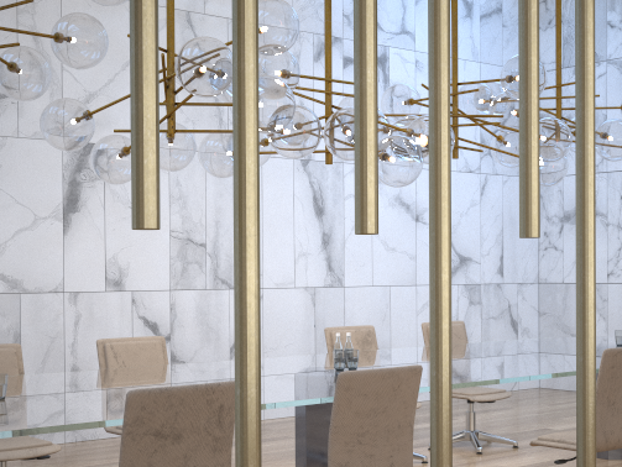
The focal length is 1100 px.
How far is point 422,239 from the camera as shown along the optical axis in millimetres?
11728

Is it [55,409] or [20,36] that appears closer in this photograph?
[55,409]

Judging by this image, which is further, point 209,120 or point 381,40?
point 381,40

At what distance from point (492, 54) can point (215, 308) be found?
4.66m

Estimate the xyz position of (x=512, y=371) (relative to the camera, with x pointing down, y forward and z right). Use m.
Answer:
(0.80, 6.24, 1.16)

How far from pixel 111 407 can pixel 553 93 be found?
9.09 metres

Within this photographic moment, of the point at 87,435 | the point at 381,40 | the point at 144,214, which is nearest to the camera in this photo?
the point at 144,214

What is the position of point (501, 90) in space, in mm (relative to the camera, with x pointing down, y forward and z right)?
(-1063, 8145, 1420)

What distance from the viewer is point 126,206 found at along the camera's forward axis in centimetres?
959

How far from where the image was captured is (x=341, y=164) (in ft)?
36.3

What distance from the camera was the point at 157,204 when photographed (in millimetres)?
912

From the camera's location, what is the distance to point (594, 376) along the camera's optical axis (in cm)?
126

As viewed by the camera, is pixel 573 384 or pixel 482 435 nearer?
pixel 482 435

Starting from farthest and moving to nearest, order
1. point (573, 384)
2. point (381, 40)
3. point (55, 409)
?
point (573, 384)
point (381, 40)
point (55, 409)

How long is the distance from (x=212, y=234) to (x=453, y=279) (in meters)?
3.15

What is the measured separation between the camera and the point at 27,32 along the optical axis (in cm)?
546

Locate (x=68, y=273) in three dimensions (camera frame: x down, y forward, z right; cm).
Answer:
(34, 923, -200)

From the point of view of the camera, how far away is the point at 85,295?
9.32 meters

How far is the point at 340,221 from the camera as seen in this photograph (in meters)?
11.0

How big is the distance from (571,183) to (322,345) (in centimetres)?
375

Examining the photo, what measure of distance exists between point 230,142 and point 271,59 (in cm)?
76

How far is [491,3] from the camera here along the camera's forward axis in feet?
41.0

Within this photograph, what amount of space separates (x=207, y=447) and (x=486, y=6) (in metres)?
9.15
